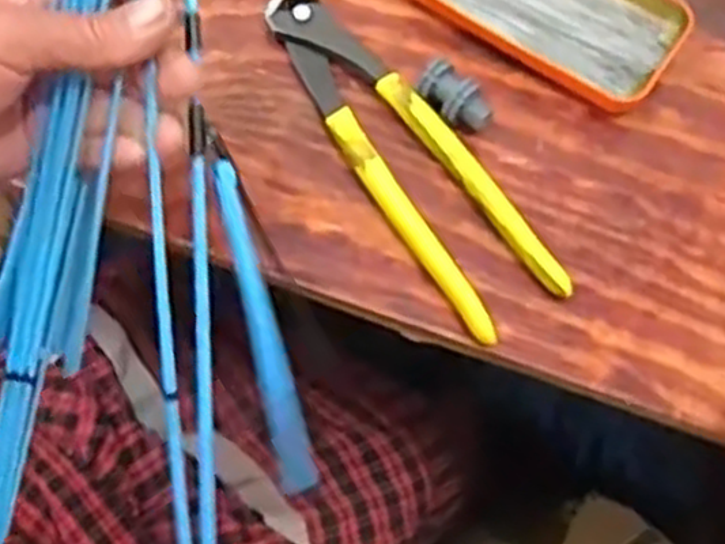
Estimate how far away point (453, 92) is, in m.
0.47
